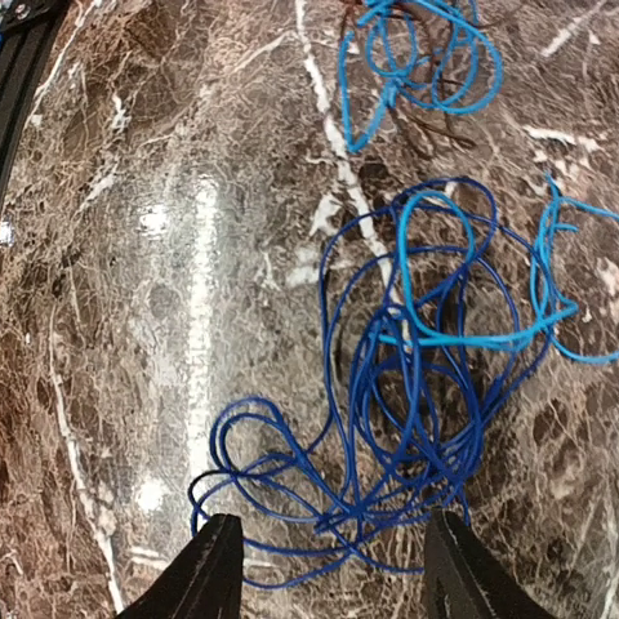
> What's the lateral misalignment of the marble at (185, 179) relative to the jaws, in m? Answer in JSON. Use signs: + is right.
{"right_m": -0.072}
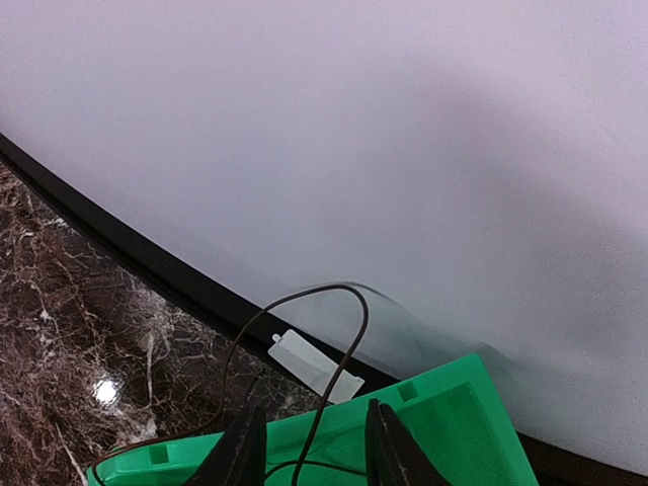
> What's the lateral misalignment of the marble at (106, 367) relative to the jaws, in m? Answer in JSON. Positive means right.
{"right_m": -0.129}
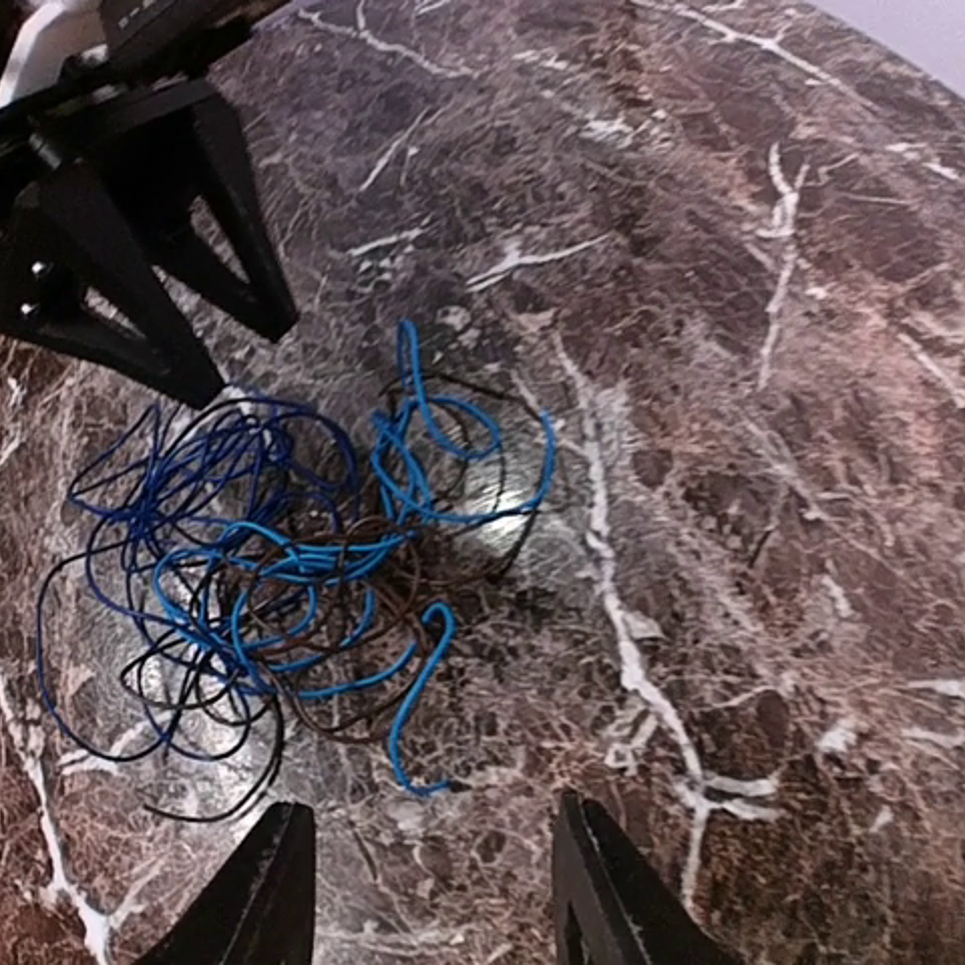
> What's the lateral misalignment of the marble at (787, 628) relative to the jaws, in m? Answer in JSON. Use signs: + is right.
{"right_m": 0.114}
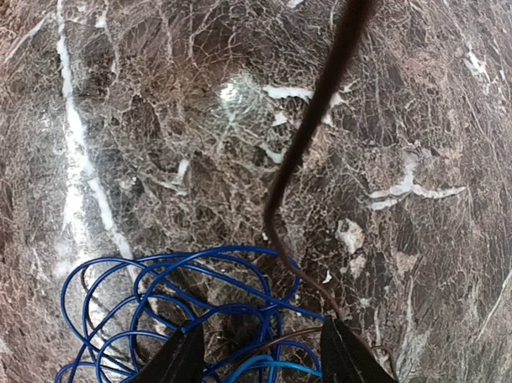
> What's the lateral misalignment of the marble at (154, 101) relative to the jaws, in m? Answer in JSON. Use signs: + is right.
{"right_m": -0.049}
